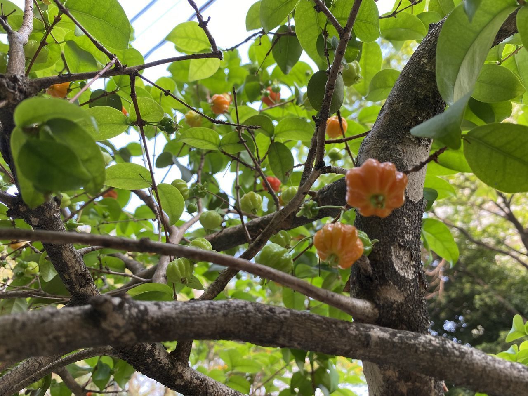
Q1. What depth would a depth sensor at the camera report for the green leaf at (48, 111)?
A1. roughly 8 inches

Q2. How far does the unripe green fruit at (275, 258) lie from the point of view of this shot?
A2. roughly 12 inches

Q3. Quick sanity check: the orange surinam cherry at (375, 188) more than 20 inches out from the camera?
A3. no

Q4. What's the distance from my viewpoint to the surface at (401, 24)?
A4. roughly 16 inches

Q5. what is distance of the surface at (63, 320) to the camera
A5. roughly 7 inches

